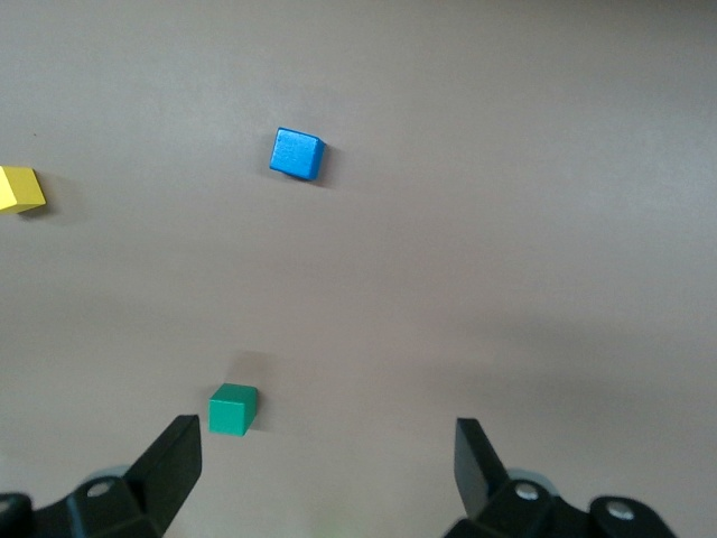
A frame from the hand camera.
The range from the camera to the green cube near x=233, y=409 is 570 millimetres.
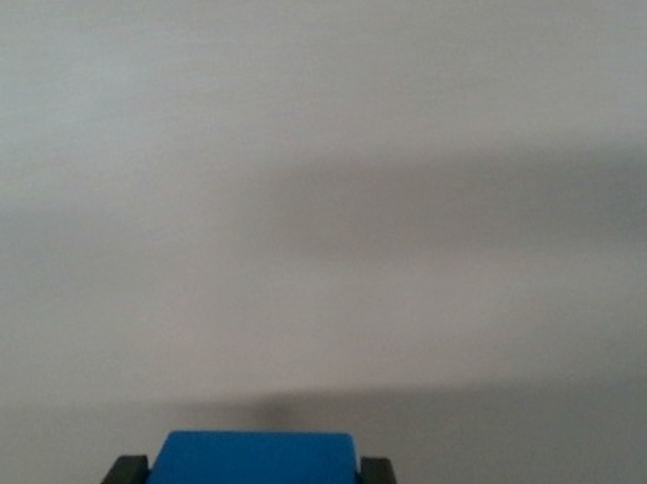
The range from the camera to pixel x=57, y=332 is 202 millimetres.
